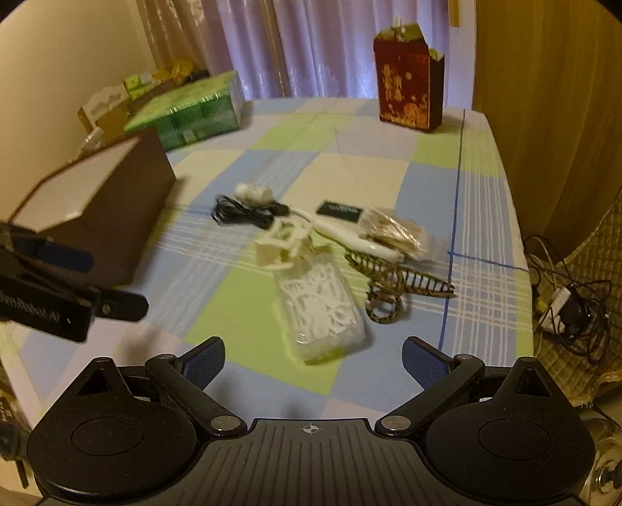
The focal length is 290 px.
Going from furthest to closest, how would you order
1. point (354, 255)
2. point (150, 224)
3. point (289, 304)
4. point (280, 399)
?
point (150, 224) > point (354, 255) > point (289, 304) > point (280, 399)

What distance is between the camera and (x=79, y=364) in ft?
0.81

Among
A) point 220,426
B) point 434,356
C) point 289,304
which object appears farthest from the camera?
point 289,304

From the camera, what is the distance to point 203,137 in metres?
0.56

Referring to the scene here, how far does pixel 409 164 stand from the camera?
0.39 meters

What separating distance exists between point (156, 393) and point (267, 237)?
0.19m

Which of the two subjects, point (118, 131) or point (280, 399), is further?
point (118, 131)

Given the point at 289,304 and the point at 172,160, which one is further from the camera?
the point at 172,160

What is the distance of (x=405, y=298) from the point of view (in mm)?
253

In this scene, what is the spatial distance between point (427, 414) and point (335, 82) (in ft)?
5.37

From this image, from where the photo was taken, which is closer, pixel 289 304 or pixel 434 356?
pixel 434 356

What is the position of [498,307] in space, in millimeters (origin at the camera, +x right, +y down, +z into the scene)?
(176, 35, 228)

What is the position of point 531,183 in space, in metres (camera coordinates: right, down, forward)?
(0.567, -0.220, 0.557)

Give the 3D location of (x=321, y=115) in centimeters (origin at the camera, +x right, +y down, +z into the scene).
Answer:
(2.6, -32.1, 54.7)

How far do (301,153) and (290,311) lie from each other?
30.7cm

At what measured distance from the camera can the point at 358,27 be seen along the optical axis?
1.04 meters

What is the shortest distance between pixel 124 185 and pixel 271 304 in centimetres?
25.2

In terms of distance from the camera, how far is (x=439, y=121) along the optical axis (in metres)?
0.45

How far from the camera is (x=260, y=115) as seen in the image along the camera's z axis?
0.60 meters

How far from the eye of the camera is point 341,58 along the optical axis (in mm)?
1214

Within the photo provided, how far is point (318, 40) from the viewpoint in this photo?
1.14 meters

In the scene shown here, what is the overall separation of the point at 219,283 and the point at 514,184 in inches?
28.27

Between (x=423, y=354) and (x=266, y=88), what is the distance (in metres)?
1.69
